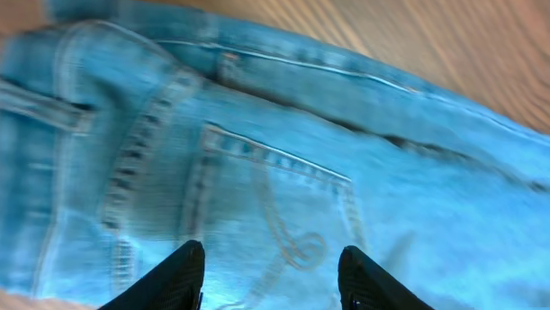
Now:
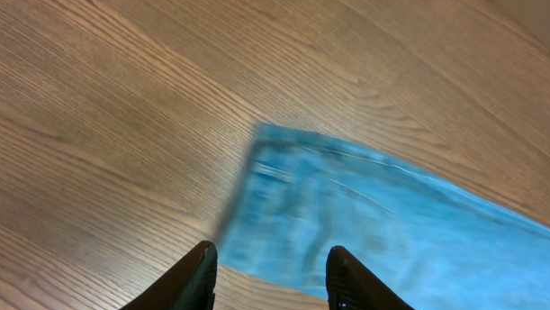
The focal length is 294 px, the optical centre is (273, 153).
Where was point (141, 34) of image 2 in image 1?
out of view
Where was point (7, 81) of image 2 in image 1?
out of view
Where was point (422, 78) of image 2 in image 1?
out of view
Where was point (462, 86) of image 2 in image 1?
out of view
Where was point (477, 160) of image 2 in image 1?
out of view
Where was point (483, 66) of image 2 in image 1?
out of view
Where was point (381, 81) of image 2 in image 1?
out of view
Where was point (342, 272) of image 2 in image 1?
on the gripper
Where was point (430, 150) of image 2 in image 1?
out of view
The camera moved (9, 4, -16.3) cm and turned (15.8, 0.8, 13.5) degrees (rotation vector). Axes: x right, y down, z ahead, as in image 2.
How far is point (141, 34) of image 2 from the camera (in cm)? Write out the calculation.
In image 1: out of view, so can't triangulate
Estimated depth ≈ 37.2 cm
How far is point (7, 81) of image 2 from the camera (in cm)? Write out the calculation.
In image 1: out of view, so can't triangulate
Estimated depth ≈ 34.1 cm
